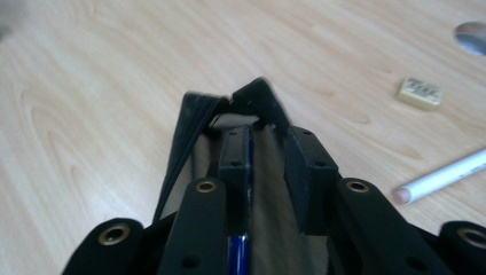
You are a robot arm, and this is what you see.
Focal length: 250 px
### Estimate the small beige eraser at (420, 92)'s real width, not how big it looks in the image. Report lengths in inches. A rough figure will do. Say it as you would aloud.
one inch

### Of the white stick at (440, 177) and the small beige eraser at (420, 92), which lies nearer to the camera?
the white stick

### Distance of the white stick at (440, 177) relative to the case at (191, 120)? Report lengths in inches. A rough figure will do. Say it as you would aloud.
eight inches

